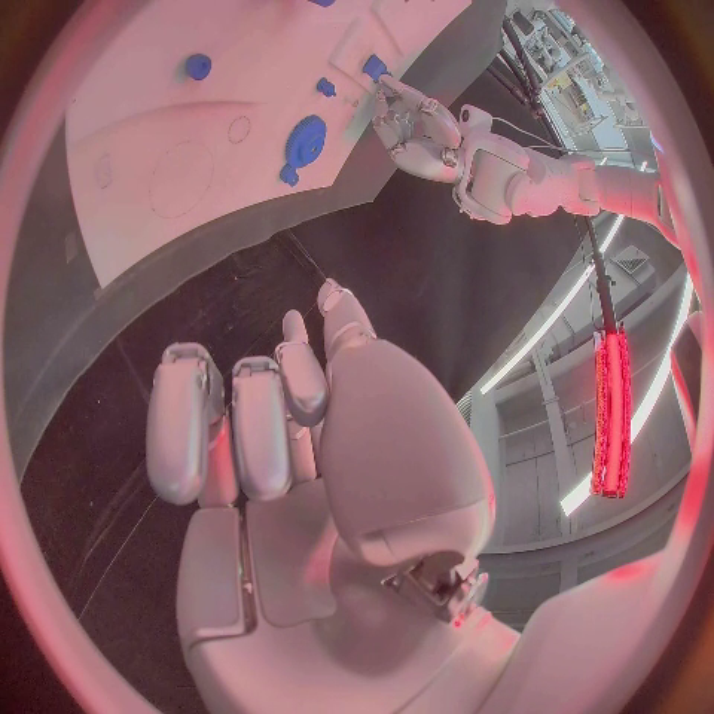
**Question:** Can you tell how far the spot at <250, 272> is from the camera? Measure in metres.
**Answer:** Approximately 0.780 m.

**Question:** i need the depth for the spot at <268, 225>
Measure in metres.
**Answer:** Approximately 0.294 m.

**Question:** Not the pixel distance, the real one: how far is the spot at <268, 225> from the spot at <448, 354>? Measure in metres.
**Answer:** Approximately 1.039 m.

